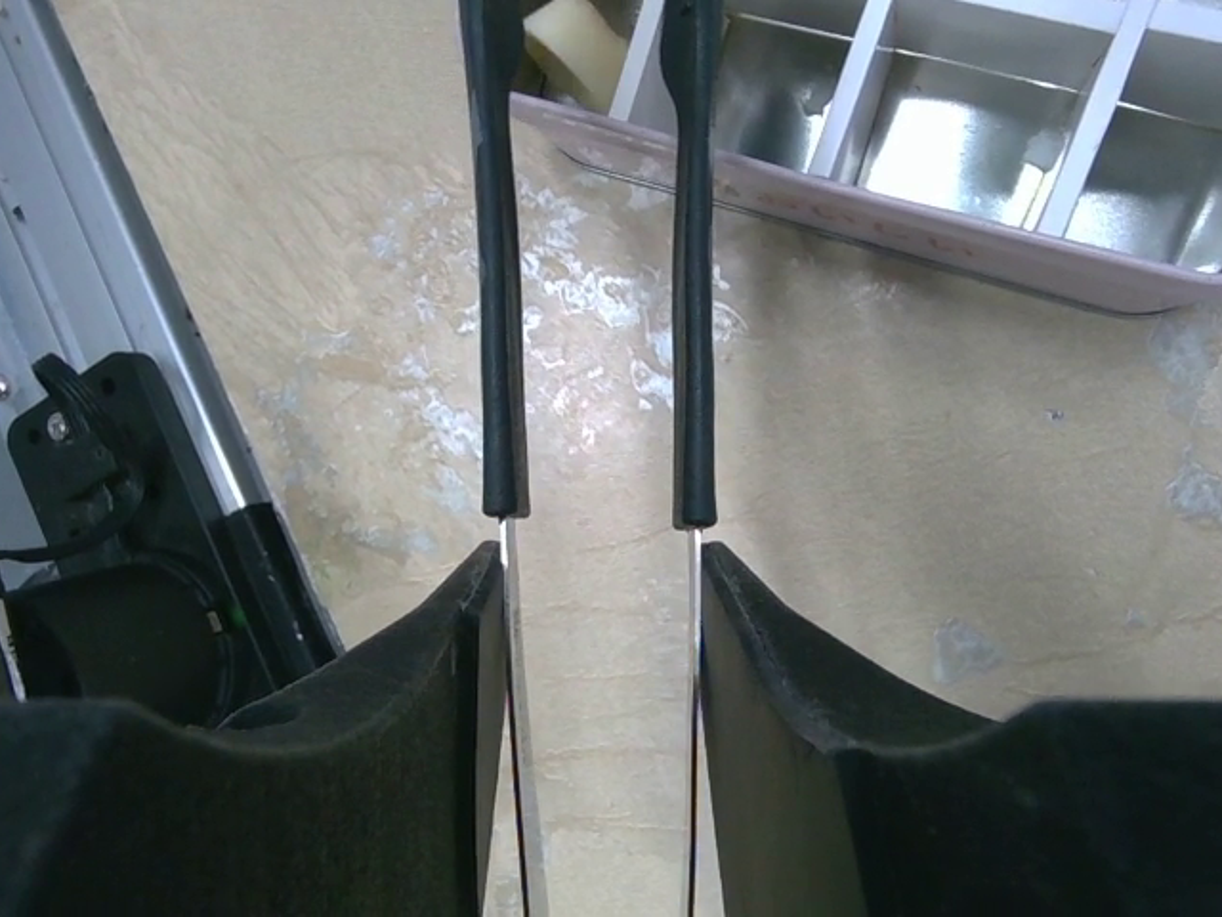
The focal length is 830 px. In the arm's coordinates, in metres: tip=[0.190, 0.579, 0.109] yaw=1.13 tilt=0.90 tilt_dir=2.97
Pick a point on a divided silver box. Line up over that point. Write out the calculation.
Divided silver box: pixel (1009, 115)
Going straight down, the gripper lands at: (709, 512)
Error right in the image: about 0.075 m
Error up in the image: about 0.101 m
Image right, in the arm's axes = (cos(yaw), sin(yaw)) = (cos(1.13), sin(1.13)) = (0.427, 0.904)
Image up, in the arm's axes = (-sin(yaw), cos(yaw)) = (-0.904, 0.427)
Move = error right * image right + error up * image up = 0.075 * (0.427, 0.904) + 0.101 * (-0.904, 0.427) = (-0.059, 0.111) m
New position = tip + move = (0.190, 0.579) + (-0.059, 0.111) = (0.131, 0.690) m
Distance to move = sqrt((-0.059)^2 + 0.111^2) = 0.126 m
Lined up before moving (within 0.02 m)? 0.126 >= 0.02, so no
